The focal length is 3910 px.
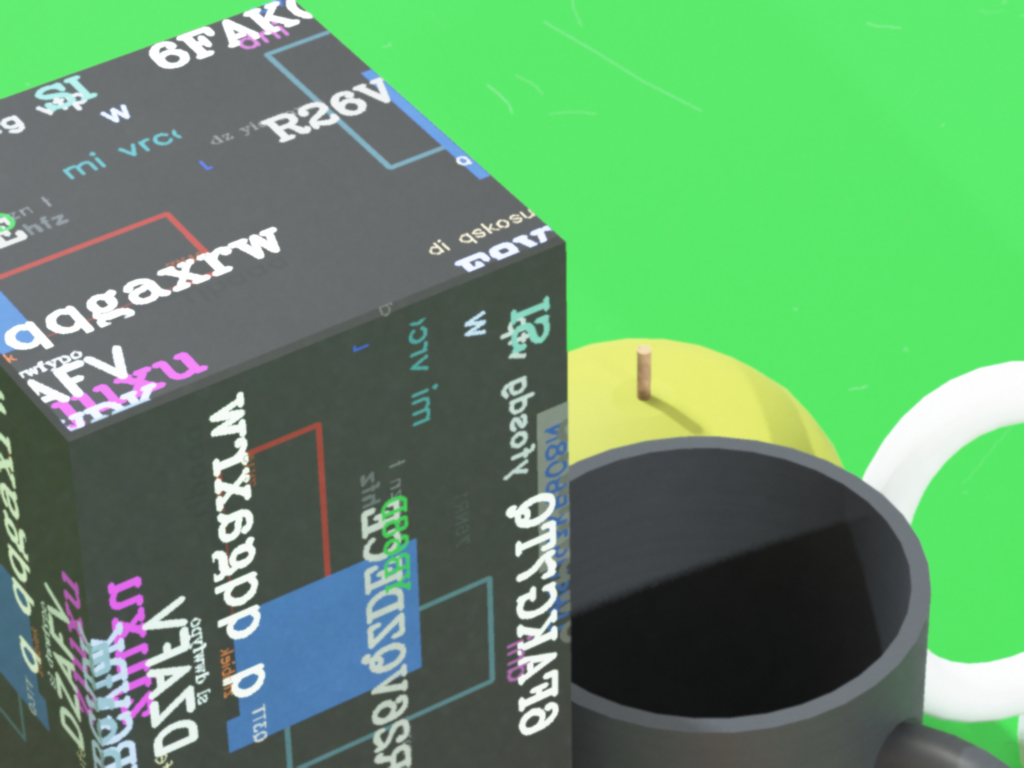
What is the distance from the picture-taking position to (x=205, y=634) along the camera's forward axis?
1.672ft

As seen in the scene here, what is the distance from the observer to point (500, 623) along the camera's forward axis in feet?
1.776

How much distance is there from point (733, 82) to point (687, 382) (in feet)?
0.676

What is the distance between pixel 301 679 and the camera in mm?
525

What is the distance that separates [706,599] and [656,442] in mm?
33

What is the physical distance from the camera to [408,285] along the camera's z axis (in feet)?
1.641

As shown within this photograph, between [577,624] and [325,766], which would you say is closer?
[325,766]

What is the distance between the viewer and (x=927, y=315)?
0.795 m

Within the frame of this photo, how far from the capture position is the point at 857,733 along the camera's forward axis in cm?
57.7

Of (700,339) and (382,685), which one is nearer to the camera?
(382,685)

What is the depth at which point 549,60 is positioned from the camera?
0.870 metres

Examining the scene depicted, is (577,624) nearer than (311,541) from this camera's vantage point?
No

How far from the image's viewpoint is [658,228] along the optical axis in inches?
32.29

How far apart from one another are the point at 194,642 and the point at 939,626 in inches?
9.63

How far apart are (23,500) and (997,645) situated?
266mm

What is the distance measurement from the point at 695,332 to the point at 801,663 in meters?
0.164

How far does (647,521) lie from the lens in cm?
62.5

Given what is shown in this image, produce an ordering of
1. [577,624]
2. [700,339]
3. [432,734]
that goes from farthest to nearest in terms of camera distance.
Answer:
[700,339] → [577,624] → [432,734]

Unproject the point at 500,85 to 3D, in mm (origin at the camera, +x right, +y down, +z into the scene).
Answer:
(-3, -66, 863)

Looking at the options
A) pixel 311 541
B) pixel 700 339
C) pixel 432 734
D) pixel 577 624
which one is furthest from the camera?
pixel 700 339

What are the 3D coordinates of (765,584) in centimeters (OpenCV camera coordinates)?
(4.1, 3.2, 63.2)

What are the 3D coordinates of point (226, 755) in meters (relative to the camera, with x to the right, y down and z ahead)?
(-0.038, 0.050, 0.524)

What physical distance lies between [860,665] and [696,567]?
0.101 ft
